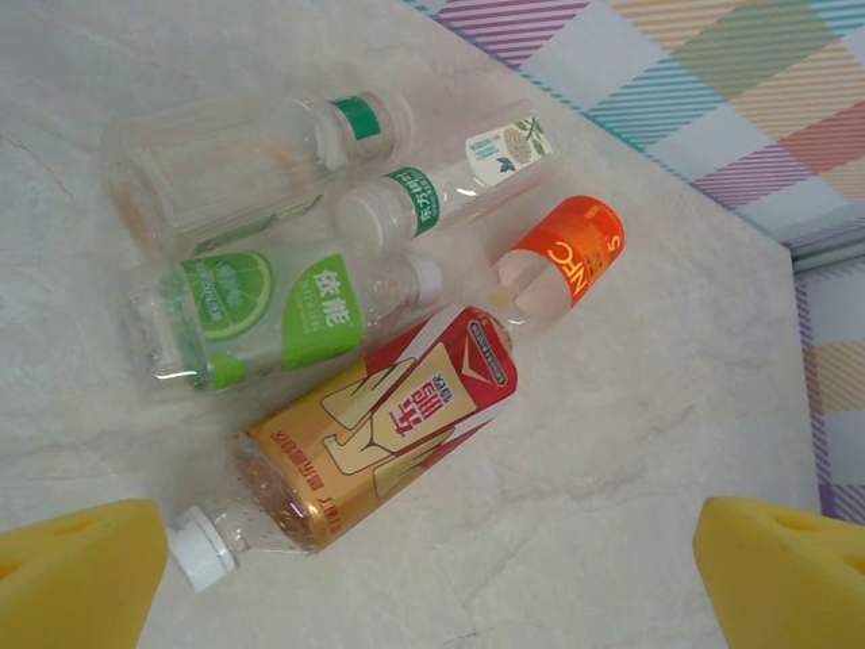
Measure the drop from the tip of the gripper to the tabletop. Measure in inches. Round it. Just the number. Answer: 8
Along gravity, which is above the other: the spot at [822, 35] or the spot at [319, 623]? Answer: spot at [822, 35]
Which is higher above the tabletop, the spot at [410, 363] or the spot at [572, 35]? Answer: spot at [410, 363]
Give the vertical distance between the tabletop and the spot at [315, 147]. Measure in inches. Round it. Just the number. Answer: 2
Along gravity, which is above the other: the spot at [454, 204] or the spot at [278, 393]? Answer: spot at [454, 204]
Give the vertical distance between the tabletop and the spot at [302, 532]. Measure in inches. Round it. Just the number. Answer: 2
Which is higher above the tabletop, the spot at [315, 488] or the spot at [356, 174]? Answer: spot at [315, 488]
